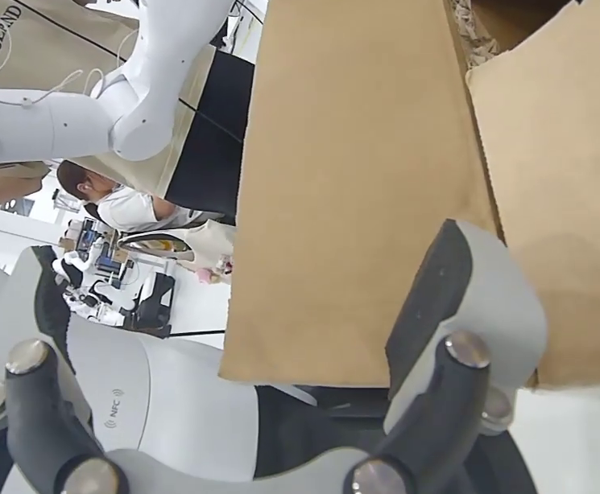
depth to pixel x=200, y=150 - 80.9 centimeters
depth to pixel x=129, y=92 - 51.2 centimeters
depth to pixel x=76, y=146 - 50.6 centimeters
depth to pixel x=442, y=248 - 10.0 centimeters
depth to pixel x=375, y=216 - 17.0 centimeters
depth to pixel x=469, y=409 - 7.3 centimeters
